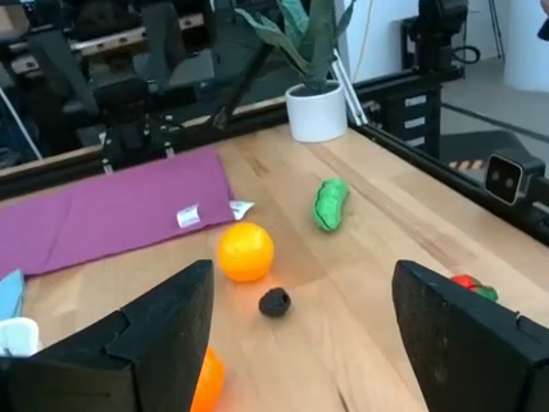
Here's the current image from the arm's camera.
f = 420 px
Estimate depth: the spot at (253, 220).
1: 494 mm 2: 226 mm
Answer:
1
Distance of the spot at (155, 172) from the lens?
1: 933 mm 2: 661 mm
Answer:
2
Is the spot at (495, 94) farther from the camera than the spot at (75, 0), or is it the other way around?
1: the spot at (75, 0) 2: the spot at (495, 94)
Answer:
2
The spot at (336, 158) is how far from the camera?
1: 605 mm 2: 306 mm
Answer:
1
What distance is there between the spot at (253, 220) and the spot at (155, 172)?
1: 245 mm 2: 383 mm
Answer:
1
